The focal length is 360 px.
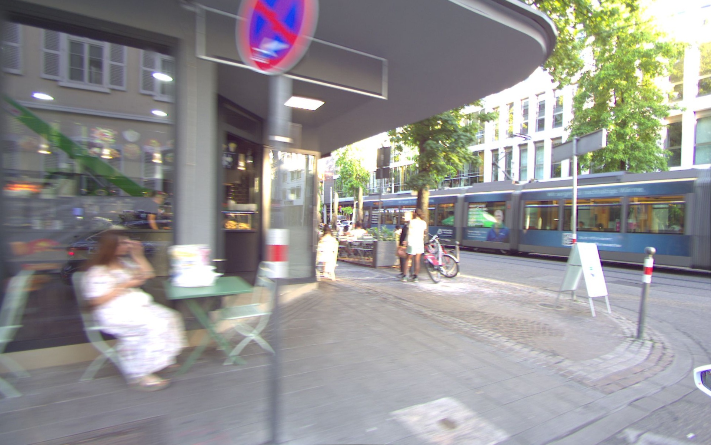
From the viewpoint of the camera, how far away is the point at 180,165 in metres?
3.75

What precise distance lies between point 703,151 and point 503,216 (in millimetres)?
16813

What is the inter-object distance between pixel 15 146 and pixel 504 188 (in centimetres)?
1893

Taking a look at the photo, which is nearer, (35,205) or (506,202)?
(35,205)

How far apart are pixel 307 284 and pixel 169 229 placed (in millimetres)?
3279

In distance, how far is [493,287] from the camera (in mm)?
8198

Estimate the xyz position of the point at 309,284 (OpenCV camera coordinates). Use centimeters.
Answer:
(-90, 106, 676)

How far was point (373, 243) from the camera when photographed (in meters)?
11.3

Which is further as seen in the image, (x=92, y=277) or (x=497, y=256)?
(x=497, y=256)

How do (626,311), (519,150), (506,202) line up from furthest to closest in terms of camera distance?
(519,150) > (506,202) > (626,311)

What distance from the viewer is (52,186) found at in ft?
21.3

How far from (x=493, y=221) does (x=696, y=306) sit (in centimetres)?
1097

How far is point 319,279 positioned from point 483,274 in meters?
5.18

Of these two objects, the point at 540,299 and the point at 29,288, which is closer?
the point at 29,288

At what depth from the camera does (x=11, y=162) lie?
11.7m

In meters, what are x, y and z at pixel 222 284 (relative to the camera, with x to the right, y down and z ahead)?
(-2.89, 1.22, 7.75)

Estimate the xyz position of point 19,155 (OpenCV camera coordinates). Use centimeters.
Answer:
(-1102, -218, 1187)

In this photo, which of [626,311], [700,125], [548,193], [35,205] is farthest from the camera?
[700,125]

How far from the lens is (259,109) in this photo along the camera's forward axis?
2.15 meters

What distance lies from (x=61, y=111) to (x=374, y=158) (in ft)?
35.4

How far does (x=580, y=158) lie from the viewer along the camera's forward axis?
18874 mm

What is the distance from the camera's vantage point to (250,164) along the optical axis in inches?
410

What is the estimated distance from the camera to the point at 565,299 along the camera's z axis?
719 cm
